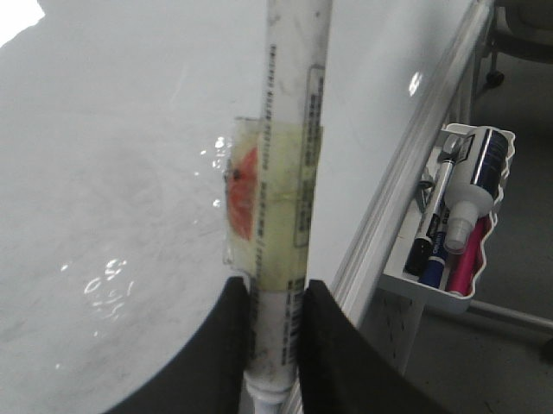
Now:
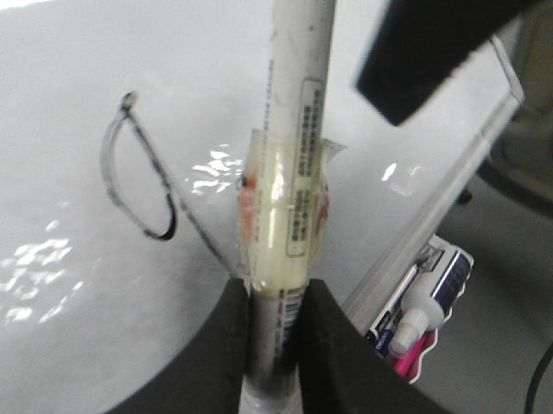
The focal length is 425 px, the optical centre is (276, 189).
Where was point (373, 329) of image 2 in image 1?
[424, 236]
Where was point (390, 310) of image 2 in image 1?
[437, 212]
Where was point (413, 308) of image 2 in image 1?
[458, 202]
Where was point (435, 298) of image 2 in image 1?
[478, 184]
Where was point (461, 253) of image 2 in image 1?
[494, 130]
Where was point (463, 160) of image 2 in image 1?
[458, 33]
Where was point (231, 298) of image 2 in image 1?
on the gripper
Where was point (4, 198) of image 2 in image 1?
out of view
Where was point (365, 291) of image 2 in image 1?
[385, 197]
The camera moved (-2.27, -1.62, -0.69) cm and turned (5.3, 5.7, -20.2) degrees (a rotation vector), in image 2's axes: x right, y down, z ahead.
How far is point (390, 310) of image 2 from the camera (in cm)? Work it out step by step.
Match in image 1: (437, 212)
Lens distortion: small
Corrected for the turn = (437, 212) rotated by (-5.3, -5.7, 20.2) degrees = (369, 296)
Shift in x = 369 − 390 = -21 px
Pixels from centre = 369 − 276 = 93 px
Depth = (focal length × move right − pixels from centre × move ahead) / shift = (425 × (-2.27) − 93 × (-0.69)) / (-21) = (-964.75 − (-64.17)) / (-21) = -900.58 / (-21) = 42.9 cm
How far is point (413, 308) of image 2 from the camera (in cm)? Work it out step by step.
Match in image 1: (458, 202)
Lens distortion: small
Corrected for the turn = (458, 202) rotated by (-5.3, -5.7, 20.2) degrees = (391, 293)
Shift in x = 391 − 413 = -22 px
Pixels from centre = 391 − 276 = 115 px
Depth = (focal length × move right − pixels from centre × move ahead) / shift = (425 × (-2.27) − 115 × (-0.69)) / (-22) = (-964.75 − (-79.35)) / (-22) = -885.4 / (-22) = 40.2 cm
